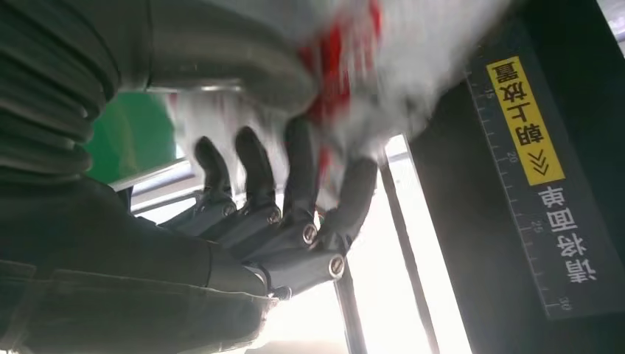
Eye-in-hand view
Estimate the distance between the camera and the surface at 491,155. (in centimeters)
Roughly 22.1 cm

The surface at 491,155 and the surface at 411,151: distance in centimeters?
Roughly 5.4 cm

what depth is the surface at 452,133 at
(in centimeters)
Roughly 23.1 cm

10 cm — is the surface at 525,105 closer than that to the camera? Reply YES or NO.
NO

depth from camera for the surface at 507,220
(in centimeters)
Roughly 21.2 cm

